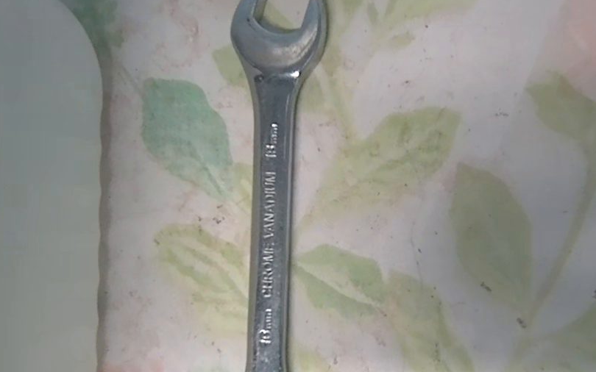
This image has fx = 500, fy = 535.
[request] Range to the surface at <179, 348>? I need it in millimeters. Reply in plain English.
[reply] 197 mm.
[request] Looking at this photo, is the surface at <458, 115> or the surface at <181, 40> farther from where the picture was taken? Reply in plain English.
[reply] The surface at <181, 40> is the more distant one.
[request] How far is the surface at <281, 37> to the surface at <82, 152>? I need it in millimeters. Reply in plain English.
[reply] ~82 mm
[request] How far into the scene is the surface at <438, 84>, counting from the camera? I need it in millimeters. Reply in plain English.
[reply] That's 175 mm.
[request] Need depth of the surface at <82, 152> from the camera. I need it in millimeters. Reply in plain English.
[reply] Maybe 198 mm.
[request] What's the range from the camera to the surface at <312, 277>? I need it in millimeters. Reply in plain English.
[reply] Approximately 183 mm.
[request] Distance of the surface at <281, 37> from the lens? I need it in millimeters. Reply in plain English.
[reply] 191 mm.
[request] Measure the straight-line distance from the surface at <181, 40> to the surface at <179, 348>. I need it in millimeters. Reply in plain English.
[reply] approx 112 mm
